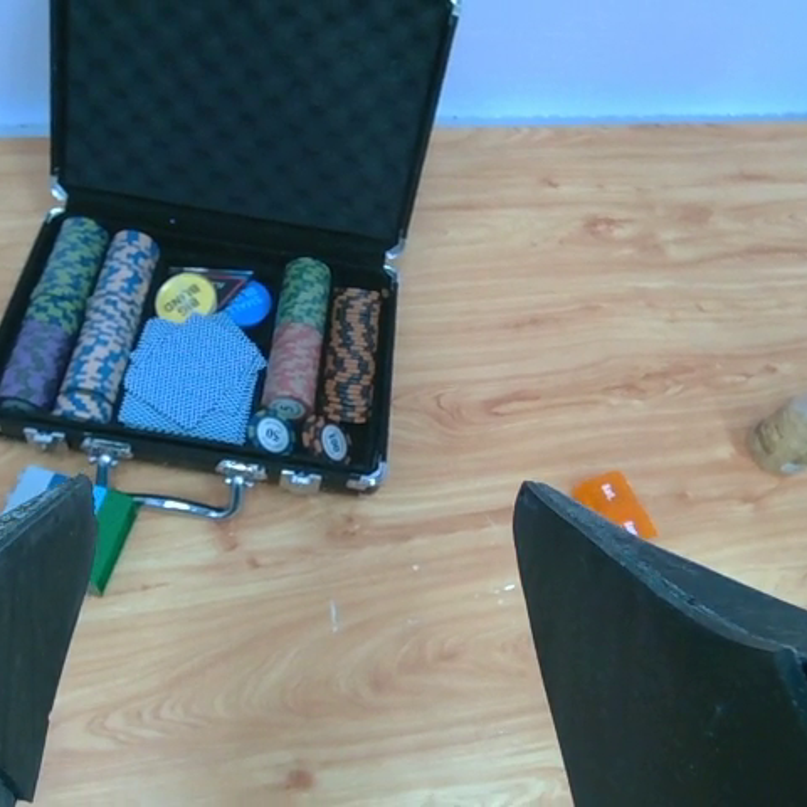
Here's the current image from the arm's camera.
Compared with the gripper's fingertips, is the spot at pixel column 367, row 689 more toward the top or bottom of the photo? bottom
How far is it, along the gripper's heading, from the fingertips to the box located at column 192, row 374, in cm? 28.8 centimeters
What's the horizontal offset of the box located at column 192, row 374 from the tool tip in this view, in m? 0.091 meters left
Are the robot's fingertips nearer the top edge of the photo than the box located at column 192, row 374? no
